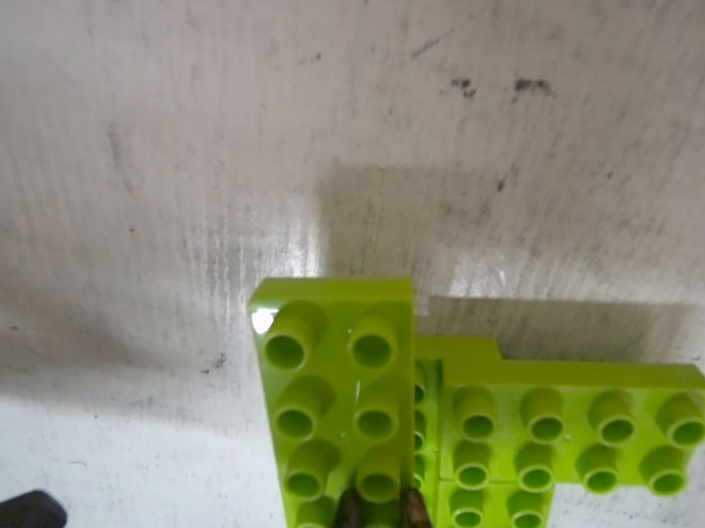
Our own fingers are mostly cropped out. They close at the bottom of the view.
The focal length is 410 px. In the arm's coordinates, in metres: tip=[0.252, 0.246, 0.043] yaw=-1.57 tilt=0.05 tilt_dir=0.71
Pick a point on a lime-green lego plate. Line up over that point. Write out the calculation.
Lime-green lego plate: pixel (331, 328)
Going straight down, the gripper lands at: (383, 518)
Error right in the picture ≈ -0.011 m
Error up in the picture ≈ 0.043 m
Picture right, in the arm's axes = (cos(yaw), sin(yaw)) = (cos(-1.57), sin(-1.57)) = (0.001, -1.000)
Picture up, in the arm's axes = (-sin(yaw), cos(yaw)) = (1.000, 0.001)
Move = error right * picture right + error up * picture up = -0.011 * (0.001, -1.000) + 0.043 * (1.000, 0.001) = (0.043, 0.011) m
New position = tip + move = (0.252, 0.246) + (0.043, 0.011) = (0.295, 0.257) m
Length of the move = sqrt(0.043^2 + 0.011^2) = 0.044 m
Lined up to begin with (within 0.02 m)? 0.044 >= 0.02, so no
